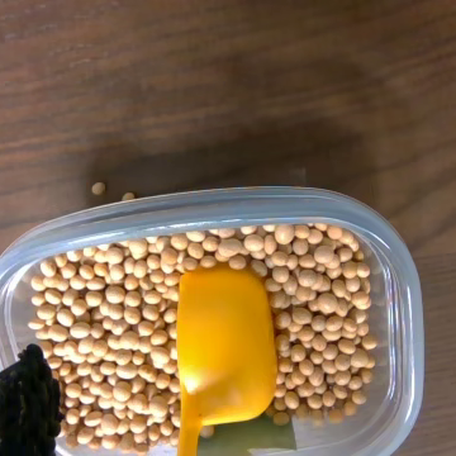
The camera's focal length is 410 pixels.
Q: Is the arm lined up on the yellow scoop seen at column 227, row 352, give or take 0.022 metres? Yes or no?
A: No
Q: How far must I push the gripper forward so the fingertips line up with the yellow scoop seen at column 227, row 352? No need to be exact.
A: 2 inches
